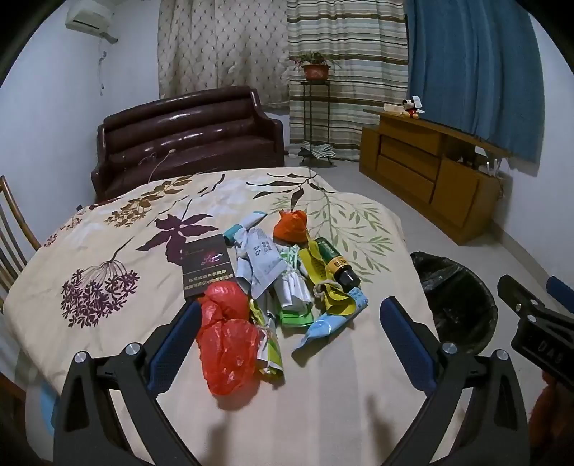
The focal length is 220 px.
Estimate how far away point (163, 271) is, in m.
0.241
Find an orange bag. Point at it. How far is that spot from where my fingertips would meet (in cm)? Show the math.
Where the fingertips would meet: pixel (289, 298), depth ≈ 13.1 cm
Orange bag: pixel (290, 228), depth ≈ 25.7 cm
Forward = object depth − fingertip depth = 25.7 − 13.1 = 12.6 cm
Right of the fingertips ≈ 0.0 cm
Down from the fingertips ≈ -4.9 cm
Distance = √(forward² + right² + down²) = √(12.6² + 0.0² + (-4.9)²) = 13.5 cm
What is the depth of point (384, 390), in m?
0.129
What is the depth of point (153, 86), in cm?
175.3
